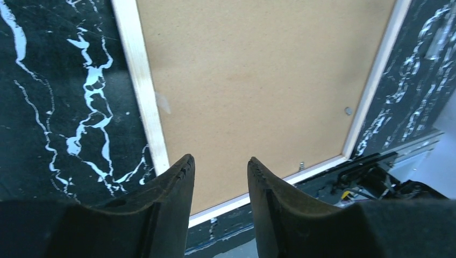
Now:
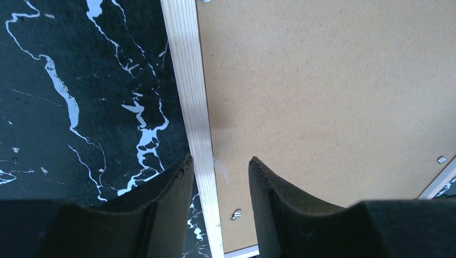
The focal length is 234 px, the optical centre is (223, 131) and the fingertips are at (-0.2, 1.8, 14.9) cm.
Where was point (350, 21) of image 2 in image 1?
out of view
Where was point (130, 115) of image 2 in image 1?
[76, 50]
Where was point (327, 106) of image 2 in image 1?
[243, 48]
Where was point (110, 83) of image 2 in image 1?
[56, 15]
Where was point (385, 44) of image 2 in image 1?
out of view
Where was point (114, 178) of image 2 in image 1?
[62, 122]
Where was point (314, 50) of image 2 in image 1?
out of view
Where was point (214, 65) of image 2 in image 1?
[145, 1]
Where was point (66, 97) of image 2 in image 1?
[13, 26]
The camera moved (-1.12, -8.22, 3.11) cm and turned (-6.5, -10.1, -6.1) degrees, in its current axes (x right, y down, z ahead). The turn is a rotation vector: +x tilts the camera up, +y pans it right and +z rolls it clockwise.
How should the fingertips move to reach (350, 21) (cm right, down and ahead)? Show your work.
Same point in image 1: out of view, so can't triangulate
Estimated depth ≈ 13.6 cm
Right of the camera ≈ 7.5 cm
Down from the camera ≈ -6.5 cm
From the fingertips = (right, down, depth) - fingertips = (7.5, -6.5, 13.6) - (-0.2, 1.8, 14.9) = (7.7, -8.3, -1.3) cm
If I closed now, would that point be between the fingertips? no
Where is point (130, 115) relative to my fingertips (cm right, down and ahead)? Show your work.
Same point in image 1: (76, 50)
Lens distortion: small
Without the rotation = (76, 50) rotated by (6.5, 10.1, 6.1) degrees = (133, 15)
Disparity in y = 15 - 115 = -100 px
Pixels from centre = 15 - 131 = -116 px
Depth = (focal length * move down - pixels from centre * move ahead) / disparity = (234 * (-8.22) - (-116) * 3.11) / (-100) = (-1923.48 - (-360.76)) / (-100) = -1562.72 / (-100) = 15.6 cm
Right of the camera = (x - centre x) * depth / focal length = (130 - 223) * 15.6 / 234 = -6.2 cm
Down from the camera = (y - centre y) * depth / focal length = (115 - 131) * 15.6 / 234 = -1.1 cm
From the fingertips = (right, down, depth) - fingertips = (-6.2, -1.1, 15.6) - (-0.2, 1.8, 14.9) = (-6.0, -2.9, 0.7) cm
If I closed now, would that point be between the fingertips? no
